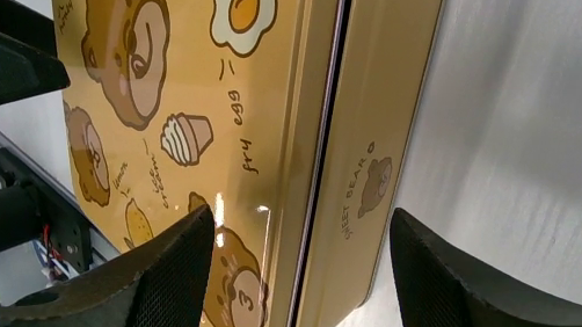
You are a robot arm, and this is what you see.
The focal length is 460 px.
Operator: Quick one: is the lid leftward of the tool tip? Format: JSON
Robot: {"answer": true}
Operator: What forward distance along the gripper's axis separates the fingertips from the lid, in inches? Format: JSON
Robot: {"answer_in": 2.0}
